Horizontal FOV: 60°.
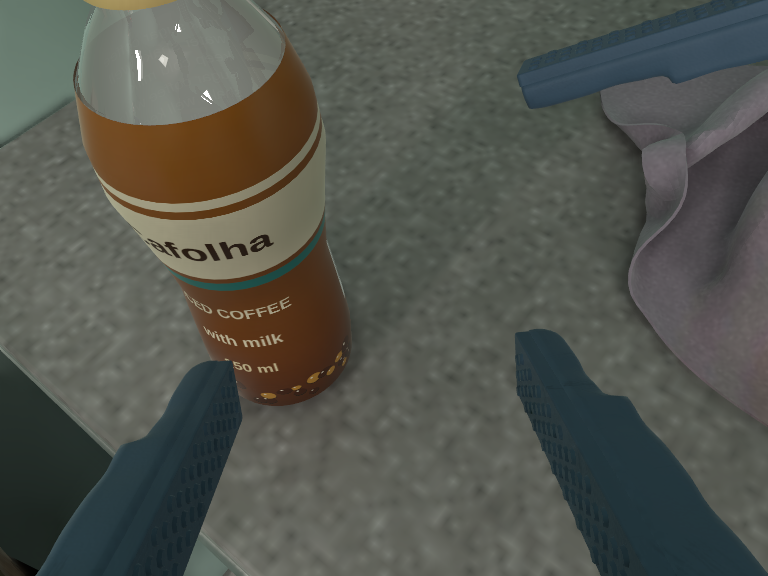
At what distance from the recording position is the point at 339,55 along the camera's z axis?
38.8 centimetres

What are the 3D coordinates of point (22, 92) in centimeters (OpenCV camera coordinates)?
(-19.8, -10.7, 36.2)

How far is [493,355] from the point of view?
263 millimetres

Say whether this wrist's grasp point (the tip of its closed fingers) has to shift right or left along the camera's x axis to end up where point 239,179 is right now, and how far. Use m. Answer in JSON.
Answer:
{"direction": "left", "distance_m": 0.032}

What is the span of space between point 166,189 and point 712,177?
0.851 feet

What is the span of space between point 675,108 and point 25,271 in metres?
0.33

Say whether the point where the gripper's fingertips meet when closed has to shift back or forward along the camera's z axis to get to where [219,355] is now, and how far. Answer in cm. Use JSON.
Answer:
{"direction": "forward", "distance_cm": 6.2}

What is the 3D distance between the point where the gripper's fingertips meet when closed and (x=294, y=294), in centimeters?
5.1

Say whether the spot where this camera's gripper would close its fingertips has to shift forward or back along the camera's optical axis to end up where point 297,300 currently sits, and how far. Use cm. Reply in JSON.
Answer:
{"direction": "forward", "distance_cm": 4.2}

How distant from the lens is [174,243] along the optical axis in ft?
0.56

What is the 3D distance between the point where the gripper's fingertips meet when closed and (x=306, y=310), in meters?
0.06

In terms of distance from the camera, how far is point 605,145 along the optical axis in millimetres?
329

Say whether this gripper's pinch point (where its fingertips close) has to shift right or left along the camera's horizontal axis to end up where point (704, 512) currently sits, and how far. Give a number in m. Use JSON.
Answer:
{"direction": "right", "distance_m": 0.047}

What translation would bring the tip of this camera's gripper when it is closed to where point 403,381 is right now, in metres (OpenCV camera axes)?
(0.010, 0.014, 0.092)

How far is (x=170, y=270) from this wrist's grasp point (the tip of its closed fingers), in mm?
72

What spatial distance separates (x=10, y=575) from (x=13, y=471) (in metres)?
0.25

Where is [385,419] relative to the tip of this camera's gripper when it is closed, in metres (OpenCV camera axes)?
(0.003, 0.028, 0.083)

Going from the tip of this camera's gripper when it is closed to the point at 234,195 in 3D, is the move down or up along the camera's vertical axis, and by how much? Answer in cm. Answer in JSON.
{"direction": "up", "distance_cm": 4.4}

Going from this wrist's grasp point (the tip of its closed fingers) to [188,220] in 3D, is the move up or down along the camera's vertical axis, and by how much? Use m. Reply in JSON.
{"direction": "up", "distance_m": 0.039}

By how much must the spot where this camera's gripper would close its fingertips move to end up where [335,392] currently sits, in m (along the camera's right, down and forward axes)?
(-0.017, 0.019, 0.091)
